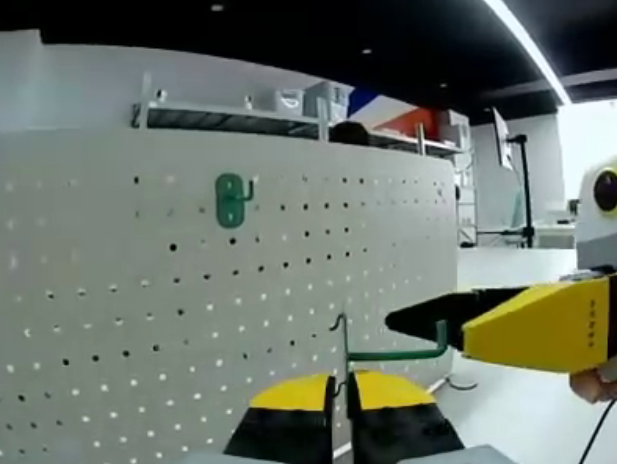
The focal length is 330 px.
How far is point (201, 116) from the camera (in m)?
2.26
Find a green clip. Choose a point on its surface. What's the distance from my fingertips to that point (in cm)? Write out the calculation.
Where the fingertips would meet: pixel (329, 346), depth ≈ 12.4 cm
Green clip: pixel (232, 199), depth ≈ 26.5 cm
Ahead = object depth - fingertip depth = 26.5 - 12.4 = 14.1 cm
Right of the fingertips ≈ -8.3 cm
Down from the fingertips ≈ -6.6 cm
Straight-line distance = √(ahead² + right² + down²) = √(14.1² + (-8.3)² + (-6.6)²) = 17.6 cm
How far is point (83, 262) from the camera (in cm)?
18.3
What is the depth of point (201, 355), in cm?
24.1
